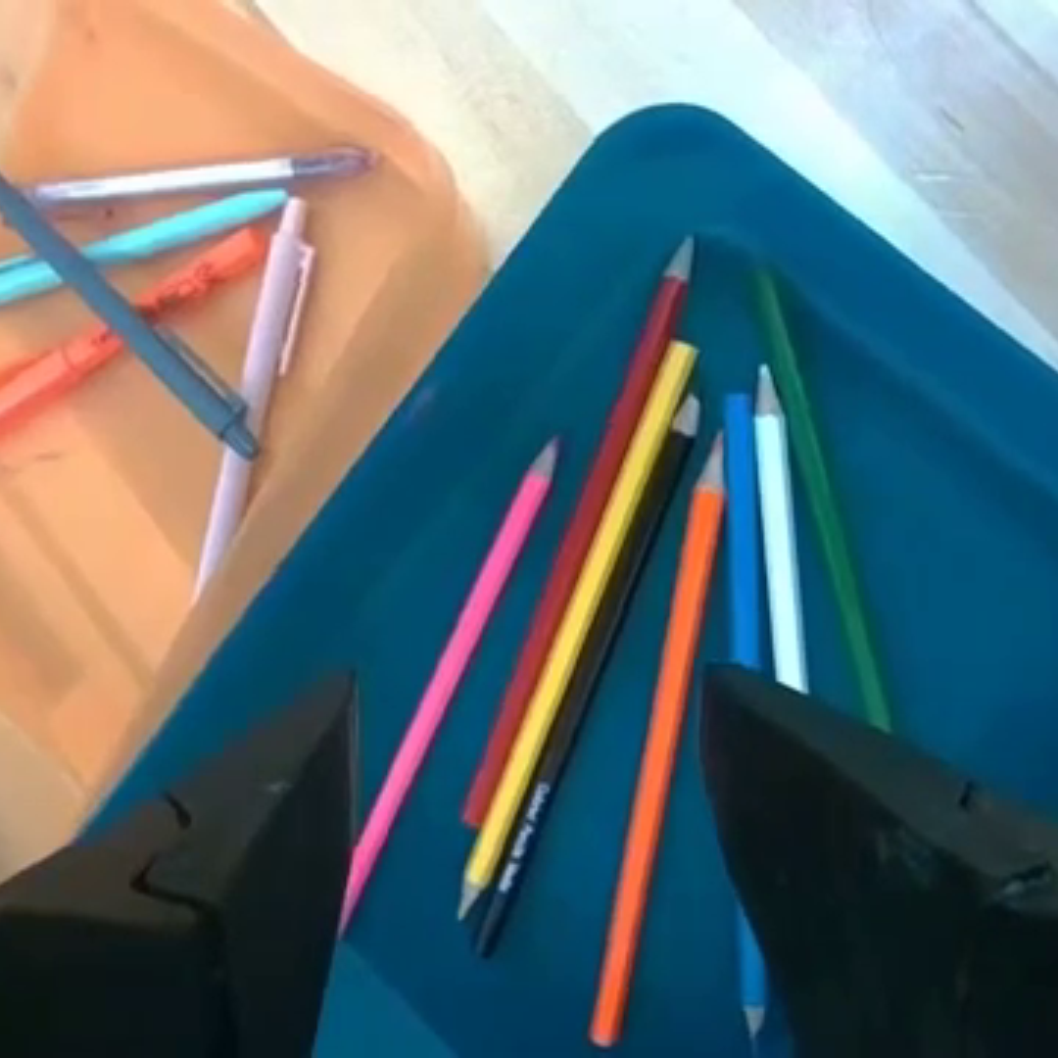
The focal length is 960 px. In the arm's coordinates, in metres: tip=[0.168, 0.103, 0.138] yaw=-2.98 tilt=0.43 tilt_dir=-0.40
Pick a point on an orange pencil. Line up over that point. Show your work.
Orange pencil: at (706, 504)
Spot straight below the gripper: (683, 536)
Gap right in the picture ≈ 0.005 m
Gap up in the picture ≈ 0.008 m
Picture right, in the arm's axes = (cos(yaw), sin(yaw)) = (cos(-2.98), sin(-2.98)) = (-0.987, -0.161)
Picture up, in the arm's axes = (-sin(yaw), cos(yaw)) = (0.161, -0.987)
Move = gap right × picture right + gap up × picture up = 0.005 × (-0.987, -0.161) + 0.008 × (0.161, -0.987) = (-0.004, -0.009) m
Target = tip + move = (0.168, 0.103) + (-0.004, -0.009) = (0.164, 0.094) m
Distance to move = √((-0.004)² + (-0.009)²) = 0.010 m
Lined up before moving (within 0.02 m)? 0.010 < 0.02, so yes
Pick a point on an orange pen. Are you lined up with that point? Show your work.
Orange pen: at (27, 383)
Spot straight below the gripper: (683, 536)
Gap right in the picture ≈ -0.214 m
Gap up in the picture ≈ 0.040 m
Picture right, in the arm's axes = (cos(yaw), sin(yaw)) = (cos(-2.98), sin(-2.98)) = (-0.987, -0.161)
Picture up, in the arm's axes = (-sin(yaw), cos(yaw)) = (0.161, -0.987)
Move = gap right × picture right + gap up × picture up = -0.214 × (-0.987, -0.161) + 0.040 × (0.161, -0.987) = (0.218, -0.005) m
Target = tip + move = (0.168, 0.103) + (0.218, -0.005) = (0.386, 0.098) m
Distance to move = √(0.218² + (-0.005)²) = 0.218 m
Lined up (within 0.02 m)? 0.218 ≥ 0.02, so no
